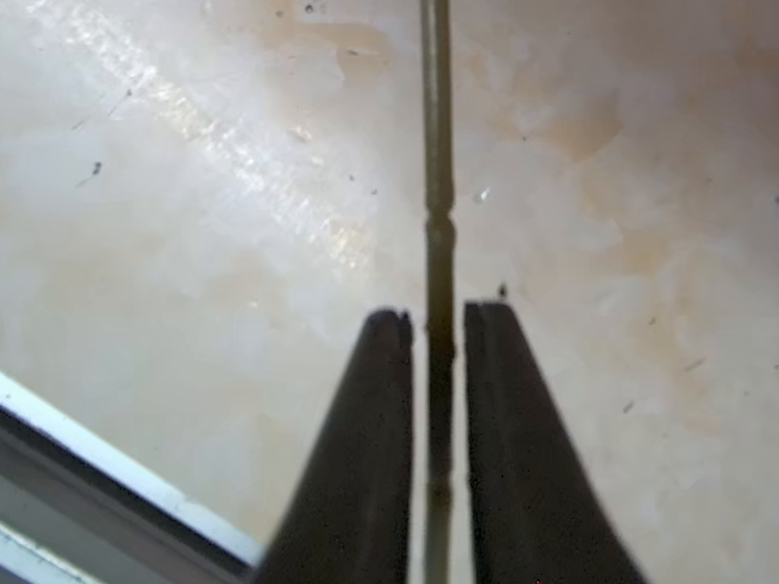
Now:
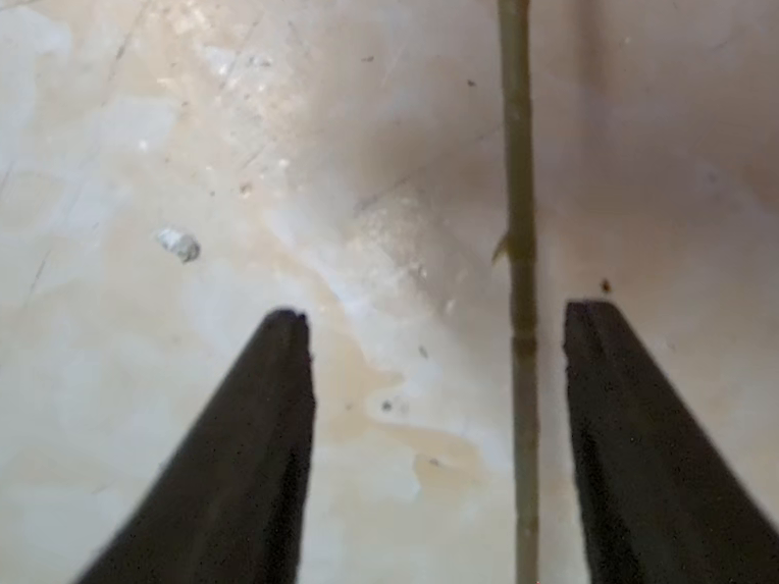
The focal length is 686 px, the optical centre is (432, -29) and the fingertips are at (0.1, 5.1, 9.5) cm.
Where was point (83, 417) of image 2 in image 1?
[57, 58]
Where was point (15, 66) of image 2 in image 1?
out of view
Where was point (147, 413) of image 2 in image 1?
[112, 46]
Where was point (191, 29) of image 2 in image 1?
out of view
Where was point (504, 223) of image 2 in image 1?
out of view
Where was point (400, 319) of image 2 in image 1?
out of view
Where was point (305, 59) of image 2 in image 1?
out of view
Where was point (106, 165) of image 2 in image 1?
out of view
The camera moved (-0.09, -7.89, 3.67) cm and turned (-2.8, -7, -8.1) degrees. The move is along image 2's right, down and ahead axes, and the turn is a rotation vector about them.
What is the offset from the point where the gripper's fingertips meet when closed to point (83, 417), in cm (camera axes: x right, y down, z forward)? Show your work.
Same point in image 1: (57, 58)
Lens distortion: small
Without the rotation = (57, 58) rotated by (2.8, 7, 8.1) degrees = (155, -24)
Shift in y = -24 - 417 = -441 px
Pixels from centre = -24 - (-29) = 5 px
Depth = (focal length × move down - pixels from centre × move ahead) / shift = (686 × (-7.89) - 5 × 3.67) / (-441) = (-5412.54 - 18.35) / (-441) = -5430.89 / (-441) = 12.3 cm
Right of the camera ≈ -6.3 cm
Down from the camera ≈ 7.5 cm
Offset = (right, down, depth) - fingertips = (-6.3, 7.5, 12.3) - (0.1, 5.1, 9.5) = (-6.4, 2.4, 2.8) cm
Between the fingers? no
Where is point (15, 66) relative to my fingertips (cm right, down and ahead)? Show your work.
Same point in image 1: out of view, so can't triangulate
Depth by eye ≈ 11.5 cm
Right of the camera = (x - centre x) × depth / focal length = (15 - 432) × 11.5 / 686 = -7.0 cm
Down from the camera = (y - centre y) × depth / focal length = (66 - (-29)) × 11.5 / 686 = 1.6 cm
Offset = (right, down, depth) - fingertips = (-7.0, 1.6, 11.5) - (0.1, 5.1, 9.5) = (-7.1, -3.5, 2.0) cm
Between the fingers? no
